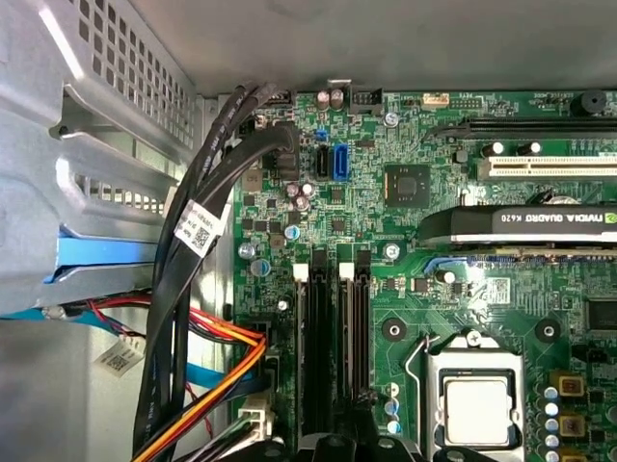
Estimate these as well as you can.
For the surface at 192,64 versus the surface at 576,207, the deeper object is the surface at 192,64.
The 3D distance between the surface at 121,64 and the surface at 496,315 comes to 190 millimetres.
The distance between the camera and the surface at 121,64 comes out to 120 millimetres.
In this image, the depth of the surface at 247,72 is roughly 177 millimetres.
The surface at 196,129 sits 192 millimetres from the camera.
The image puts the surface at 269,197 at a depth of 189 millimetres.
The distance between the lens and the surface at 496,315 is 185 millimetres.
